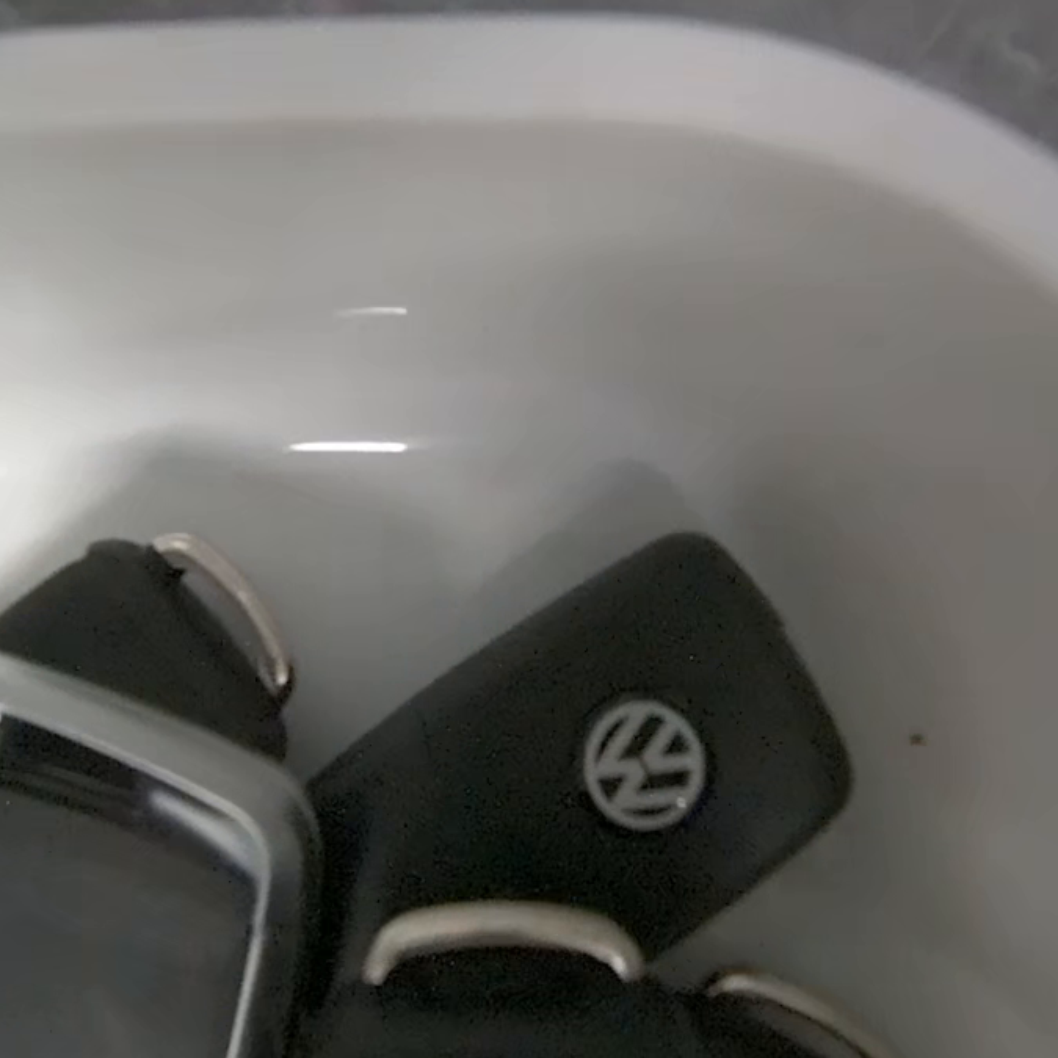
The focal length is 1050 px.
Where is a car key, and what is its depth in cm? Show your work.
Location: (626, 762)
Opposite edges: (318, 968), (793, 652)
Size in the image = sqrt((793 - 318)^2 + (968 - 652)^2) = 571 px
Actual size ≈ 5.5 cm
Depth = focal length * actual size / size in the image = 1050 * 5.5 / 571 = 10.1 cm
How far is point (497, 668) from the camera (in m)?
0.107
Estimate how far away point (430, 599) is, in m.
0.123
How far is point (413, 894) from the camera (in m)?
0.104
